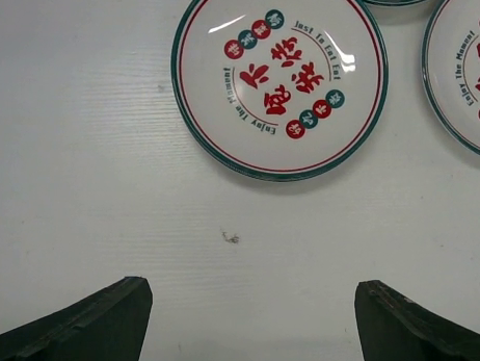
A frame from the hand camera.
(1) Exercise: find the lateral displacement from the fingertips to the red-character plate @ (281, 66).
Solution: 1.8 centimetres right.
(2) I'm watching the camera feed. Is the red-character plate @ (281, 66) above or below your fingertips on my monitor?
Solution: Above.
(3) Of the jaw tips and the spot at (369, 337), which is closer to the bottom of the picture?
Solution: The spot at (369, 337).
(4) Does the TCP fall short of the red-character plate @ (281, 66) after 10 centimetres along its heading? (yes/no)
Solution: Yes.
